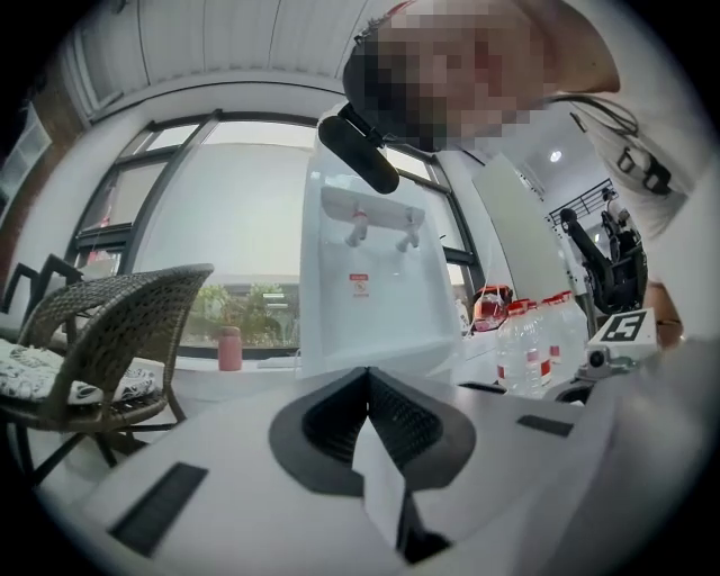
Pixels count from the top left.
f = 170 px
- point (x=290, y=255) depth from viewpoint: 89 cm.
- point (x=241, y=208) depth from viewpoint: 85 cm.
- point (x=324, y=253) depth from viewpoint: 29 cm.
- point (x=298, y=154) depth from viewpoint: 111 cm.
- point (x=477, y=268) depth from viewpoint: 136 cm.
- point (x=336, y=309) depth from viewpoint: 27 cm.
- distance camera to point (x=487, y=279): 123 cm.
